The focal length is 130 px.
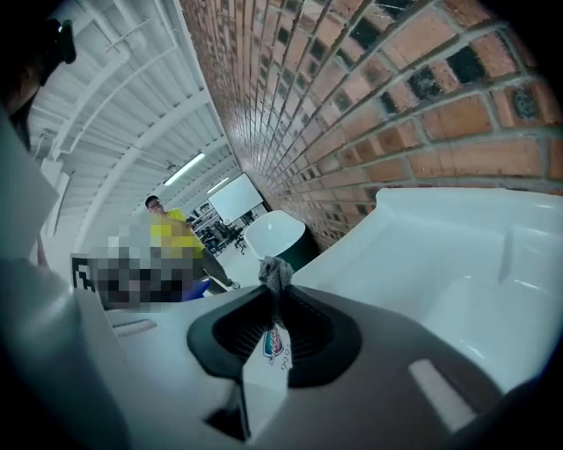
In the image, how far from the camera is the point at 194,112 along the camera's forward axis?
173.4 centimetres

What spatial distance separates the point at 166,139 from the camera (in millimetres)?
1846

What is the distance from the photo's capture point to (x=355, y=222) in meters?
0.481

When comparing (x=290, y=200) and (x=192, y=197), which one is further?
(x=192, y=197)

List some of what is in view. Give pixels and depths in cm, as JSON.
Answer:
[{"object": "grey tuft", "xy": [276, 271], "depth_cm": 10.7}]

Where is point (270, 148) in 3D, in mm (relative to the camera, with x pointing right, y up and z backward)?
(-53, 470, -786)

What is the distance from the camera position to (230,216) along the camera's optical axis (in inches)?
131.97

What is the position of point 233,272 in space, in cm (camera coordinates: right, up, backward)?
(-114.7, -130.5, -315.0)

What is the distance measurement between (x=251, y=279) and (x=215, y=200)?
2134 millimetres

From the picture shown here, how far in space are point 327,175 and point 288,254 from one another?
2.497ft

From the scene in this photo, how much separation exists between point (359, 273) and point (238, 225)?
4.453 metres

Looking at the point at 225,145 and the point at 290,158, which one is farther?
the point at 225,145

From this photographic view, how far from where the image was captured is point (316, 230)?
105.3 cm

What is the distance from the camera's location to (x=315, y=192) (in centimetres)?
64.7

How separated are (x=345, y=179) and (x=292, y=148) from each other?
298 mm

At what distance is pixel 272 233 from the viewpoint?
65.28 inches

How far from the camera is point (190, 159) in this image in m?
2.668
